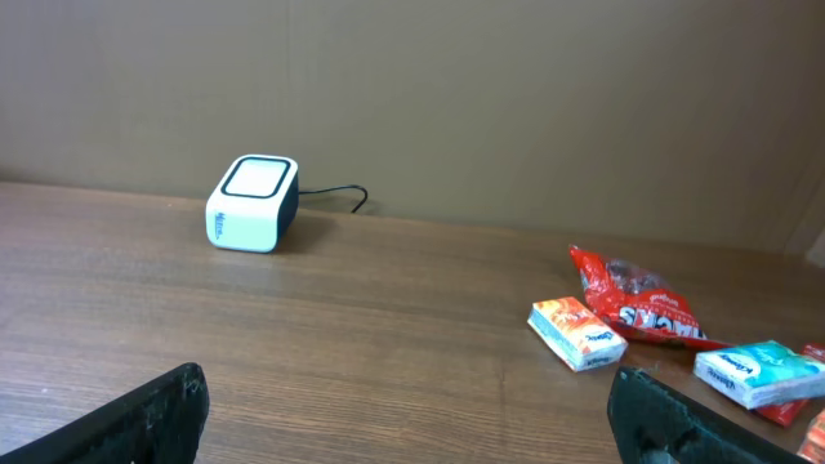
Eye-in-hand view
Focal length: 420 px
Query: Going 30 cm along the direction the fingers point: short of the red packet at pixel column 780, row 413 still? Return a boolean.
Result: false
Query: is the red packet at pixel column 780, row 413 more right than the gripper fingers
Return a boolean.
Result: true
